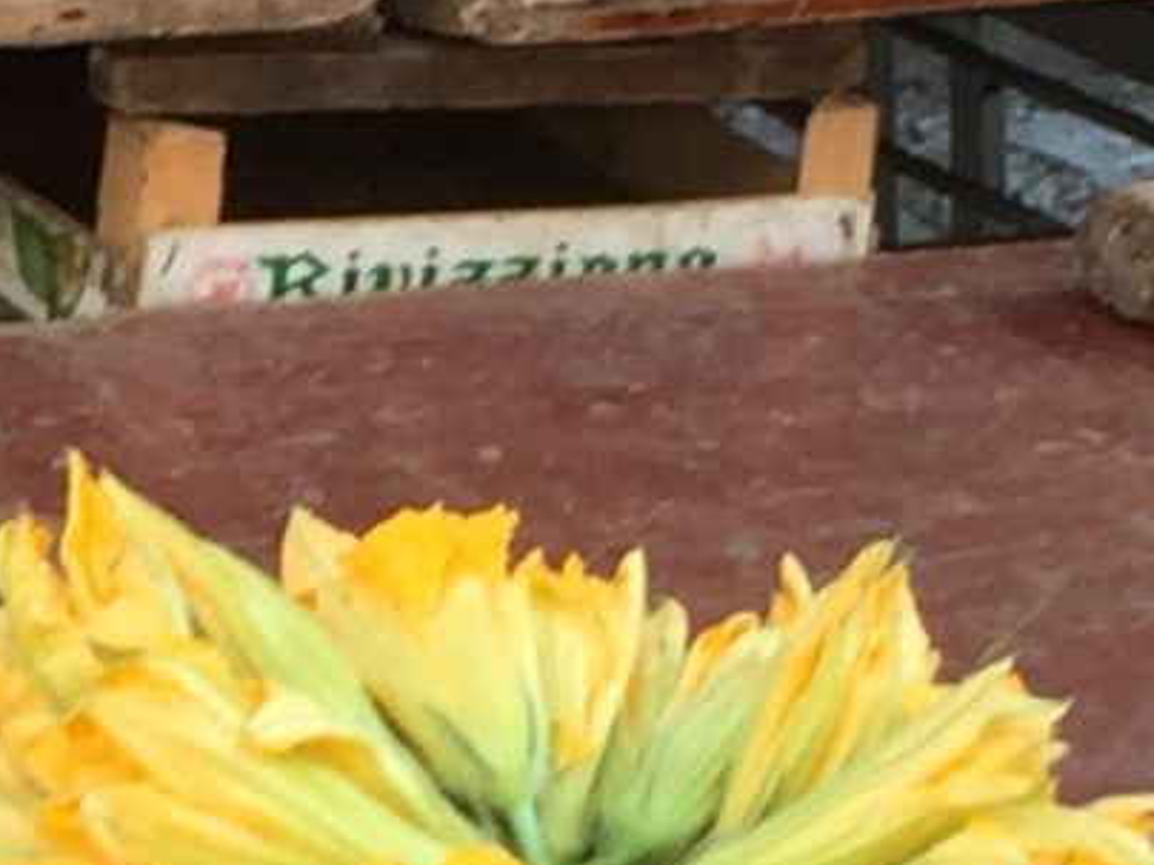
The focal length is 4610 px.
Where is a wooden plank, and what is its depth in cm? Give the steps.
Pixel: (475, 72)
Endpoints: (92, 84), (864, 61)
Size in pixels = √((864 − 92)² + (84 − 61)²) = 772 px
Real size ≈ 29.4 cm
Distance = focal length × real size ÷ size in pixels = 4610 × 29.4 ÷ 772 = 175.6 cm
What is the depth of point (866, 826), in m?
1.160
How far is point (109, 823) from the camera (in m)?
1.152
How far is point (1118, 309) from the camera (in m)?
1.741
